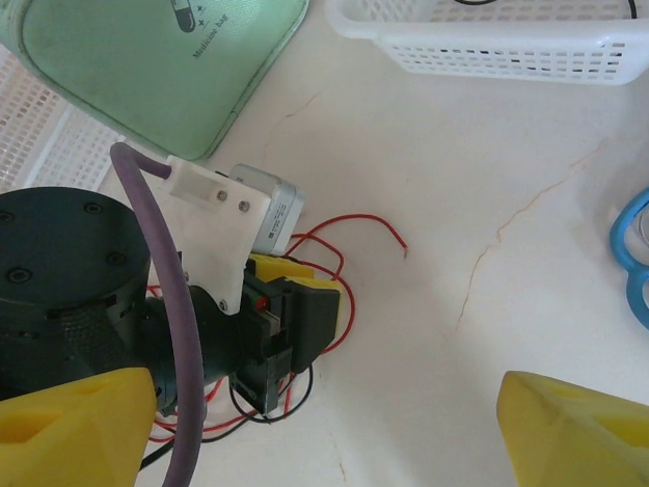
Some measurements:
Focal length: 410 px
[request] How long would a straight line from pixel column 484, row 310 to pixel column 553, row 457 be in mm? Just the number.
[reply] 255
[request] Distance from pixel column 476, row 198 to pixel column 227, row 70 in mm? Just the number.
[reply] 290
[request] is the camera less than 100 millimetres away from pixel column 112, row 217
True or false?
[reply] false
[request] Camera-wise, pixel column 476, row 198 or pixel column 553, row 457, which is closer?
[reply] pixel column 553, row 457
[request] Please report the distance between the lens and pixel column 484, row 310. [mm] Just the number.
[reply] 314
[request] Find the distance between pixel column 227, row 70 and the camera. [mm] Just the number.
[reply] 436
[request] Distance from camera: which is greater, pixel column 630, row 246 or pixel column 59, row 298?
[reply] pixel column 630, row 246
